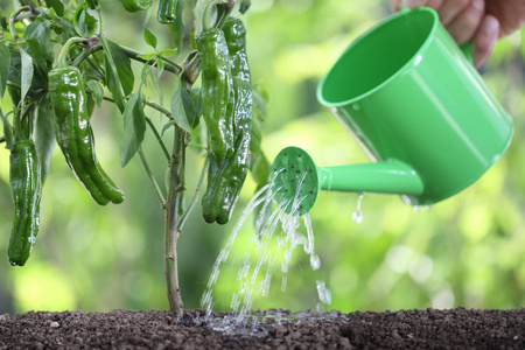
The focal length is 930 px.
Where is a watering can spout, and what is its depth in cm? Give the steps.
Position in the image: (337, 179)
Endpoints: (272, 180), (420, 179)
Span in the image = sqrt((420 - 272)^2 + (180 - 179)^2) = 148 px
True span ≈ 9.8 cm
Distance = focal length * true span / span in the image = 930 * 9.8 / 148 = 61.6 cm
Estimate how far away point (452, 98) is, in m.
0.65
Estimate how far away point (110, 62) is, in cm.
54.1
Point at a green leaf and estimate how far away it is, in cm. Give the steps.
Position in the image: (44, 135)
Endpoints: (43, 180), (44, 98)
Span in the image = sqrt((44 - 43)^2 + (180 - 98)^2) = 82 px
True span ≈ 5.4 cm
Distance = focal length * true span / span in the image = 930 * 5.4 / 82 = 61.2 cm
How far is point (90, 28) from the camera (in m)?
0.57
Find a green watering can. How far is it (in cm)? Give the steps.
Position in the image: (403, 117)
Endpoints: (274, 198), (477, 72)
Span in the image = sqrt((477 - 274)^2 + (198 - 72)^2) = 239 px
True span ≈ 16.9 cm
Distance = focal length * true span / span in the image = 930 * 16.9 / 239 = 65.8 cm
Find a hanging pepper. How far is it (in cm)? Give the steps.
Position in the image: (242, 121)
Endpoints: (221, 222), (242, 23)
Span in the image = sqrt((242 - 221)^2 + (222 - 23)^2) = 200 px
True span ≈ 12.3 cm
Distance = focal length * true span / span in the image = 930 * 12.3 / 200 = 57.2 cm
